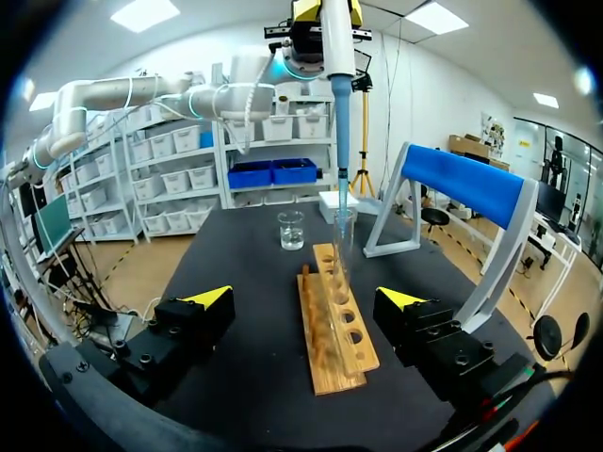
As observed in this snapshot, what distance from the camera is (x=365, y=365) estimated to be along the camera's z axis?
15.2cm

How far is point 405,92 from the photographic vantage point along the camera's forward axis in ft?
6.913

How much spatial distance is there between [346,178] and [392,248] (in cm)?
36.7

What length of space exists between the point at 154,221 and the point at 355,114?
2.693 metres

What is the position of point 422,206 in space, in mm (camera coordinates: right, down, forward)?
(1411, -161, 2104)

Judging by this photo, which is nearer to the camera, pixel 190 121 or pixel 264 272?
pixel 264 272

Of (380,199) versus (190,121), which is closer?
(190,121)

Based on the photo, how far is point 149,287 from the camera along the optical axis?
4.129 feet

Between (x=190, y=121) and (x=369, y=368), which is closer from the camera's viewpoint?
(x=369, y=368)

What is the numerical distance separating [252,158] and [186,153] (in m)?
0.854

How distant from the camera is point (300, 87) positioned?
1.564 m

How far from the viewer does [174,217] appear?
1807 millimetres

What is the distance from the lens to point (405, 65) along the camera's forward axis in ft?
6.289

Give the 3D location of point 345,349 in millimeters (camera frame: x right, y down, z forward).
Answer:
(42, 136, 173)

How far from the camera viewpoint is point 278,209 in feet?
2.417

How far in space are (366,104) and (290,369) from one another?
7.150 feet

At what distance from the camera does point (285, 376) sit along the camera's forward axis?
0.210 m

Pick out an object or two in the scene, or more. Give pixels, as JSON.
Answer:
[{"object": "clear glass test tube", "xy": [344, 247]}]
